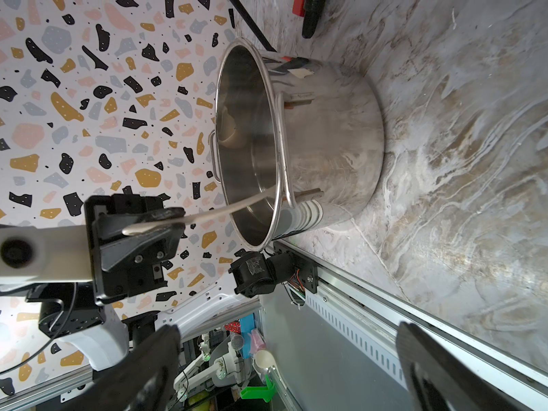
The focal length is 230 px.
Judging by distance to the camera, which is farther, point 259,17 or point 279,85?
point 259,17

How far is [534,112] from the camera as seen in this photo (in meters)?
0.17

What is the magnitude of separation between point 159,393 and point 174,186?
72.7cm

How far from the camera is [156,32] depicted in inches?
26.78

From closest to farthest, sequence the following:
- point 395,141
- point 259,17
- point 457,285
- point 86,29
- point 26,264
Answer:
point 26,264 < point 457,285 < point 395,141 < point 259,17 < point 86,29

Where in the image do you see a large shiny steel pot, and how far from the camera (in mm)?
[337,142], 265 mm

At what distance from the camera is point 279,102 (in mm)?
223

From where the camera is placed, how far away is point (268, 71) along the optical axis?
23.2 centimetres

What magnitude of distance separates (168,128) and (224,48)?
0.993 feet

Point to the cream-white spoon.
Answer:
[222,211]

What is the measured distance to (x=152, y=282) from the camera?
10.37 inches

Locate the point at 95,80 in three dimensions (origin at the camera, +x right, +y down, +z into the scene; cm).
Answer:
(-47.2, -31.0, 64.6)

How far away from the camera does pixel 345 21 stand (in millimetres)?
333

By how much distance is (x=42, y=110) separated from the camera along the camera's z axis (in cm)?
61.5

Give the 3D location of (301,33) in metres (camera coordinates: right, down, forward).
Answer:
(0.053, -0.300, 0.427)

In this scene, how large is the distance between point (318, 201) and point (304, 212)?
0.02 meters

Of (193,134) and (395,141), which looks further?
(193,134)

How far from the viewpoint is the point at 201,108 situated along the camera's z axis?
751mm

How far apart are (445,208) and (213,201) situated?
2.256ft
